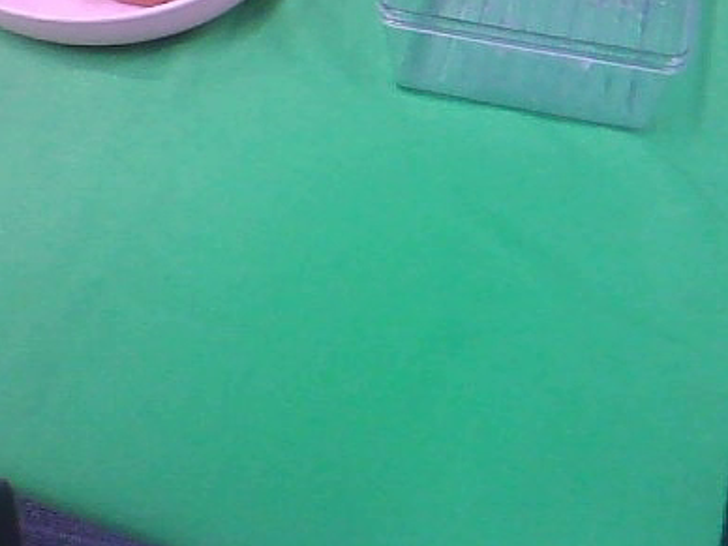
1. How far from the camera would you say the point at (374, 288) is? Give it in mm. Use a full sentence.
The point at (374, 288) is at a depth of 376 mm.
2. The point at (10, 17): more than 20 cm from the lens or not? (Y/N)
Y
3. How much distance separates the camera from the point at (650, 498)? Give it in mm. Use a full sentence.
The camera is separated from the point at (650, 498) by 327 mm.
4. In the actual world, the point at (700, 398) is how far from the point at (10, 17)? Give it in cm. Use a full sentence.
Measured point to point, the point at (700, 398) and the point at (10, 17) are 33.8 cm apart.
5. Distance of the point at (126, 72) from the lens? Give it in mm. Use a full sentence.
Looking through the camera, the point at (126, 72) is about 442 mm away.
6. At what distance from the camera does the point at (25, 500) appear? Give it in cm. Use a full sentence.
From the viewpoint of this photo, the point at (25, 500) is 34.0 cm away.
